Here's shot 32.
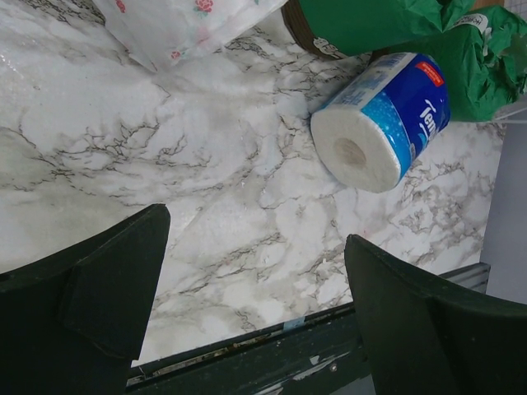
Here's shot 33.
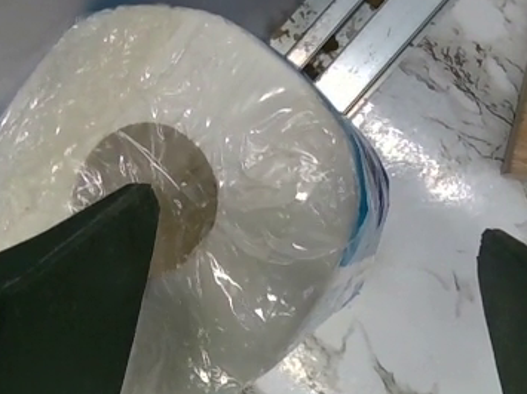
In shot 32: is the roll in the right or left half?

right

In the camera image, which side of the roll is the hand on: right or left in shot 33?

right

